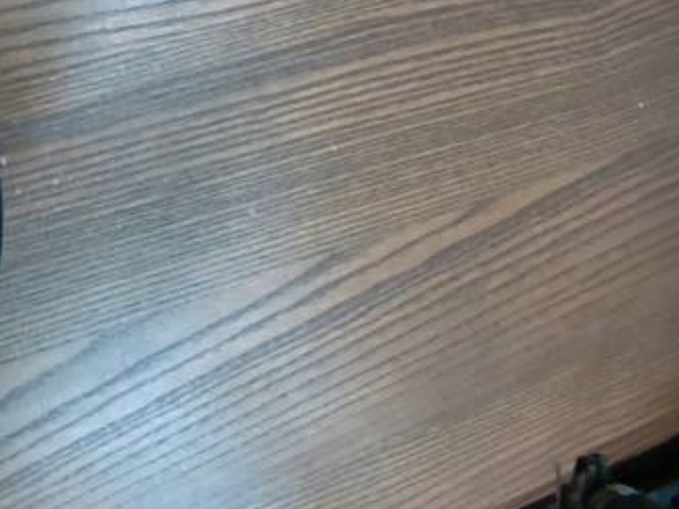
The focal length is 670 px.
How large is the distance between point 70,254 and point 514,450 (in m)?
0.27

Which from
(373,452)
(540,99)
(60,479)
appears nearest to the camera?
(60,479)

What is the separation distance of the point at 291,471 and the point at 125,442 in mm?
88

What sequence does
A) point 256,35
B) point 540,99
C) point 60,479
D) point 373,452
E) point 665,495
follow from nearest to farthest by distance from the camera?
1. point 256,35
2. point 60,479
3. point 540,99
4. point 373,452
5. point 665,495

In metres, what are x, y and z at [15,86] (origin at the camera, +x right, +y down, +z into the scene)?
(-0.113, -0.058, 0.218)

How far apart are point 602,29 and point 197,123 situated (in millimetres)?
187

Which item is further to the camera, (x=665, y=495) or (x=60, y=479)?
(x=665, y=495)

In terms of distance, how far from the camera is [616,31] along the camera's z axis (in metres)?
0.32

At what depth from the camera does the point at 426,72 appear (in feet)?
0.93

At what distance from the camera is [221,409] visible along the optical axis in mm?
302

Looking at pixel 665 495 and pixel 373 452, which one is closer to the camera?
pixel 373 452

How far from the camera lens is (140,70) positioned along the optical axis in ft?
0.77

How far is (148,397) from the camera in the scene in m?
0.28

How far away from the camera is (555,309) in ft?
1.20

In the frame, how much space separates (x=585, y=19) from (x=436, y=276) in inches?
5.12

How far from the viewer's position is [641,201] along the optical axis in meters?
0.36

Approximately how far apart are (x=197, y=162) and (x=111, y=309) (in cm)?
7.0

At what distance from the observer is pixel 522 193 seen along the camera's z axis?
32.8cm

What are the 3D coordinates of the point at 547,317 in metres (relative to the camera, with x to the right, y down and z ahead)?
(0.107, 0.034, 0.365)

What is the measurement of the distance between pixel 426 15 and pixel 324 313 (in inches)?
5.27

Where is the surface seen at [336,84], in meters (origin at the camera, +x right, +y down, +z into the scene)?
(-0.002, -0.068, 0.269)

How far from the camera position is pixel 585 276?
36.6cm

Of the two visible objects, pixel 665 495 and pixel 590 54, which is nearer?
pixel 590 54
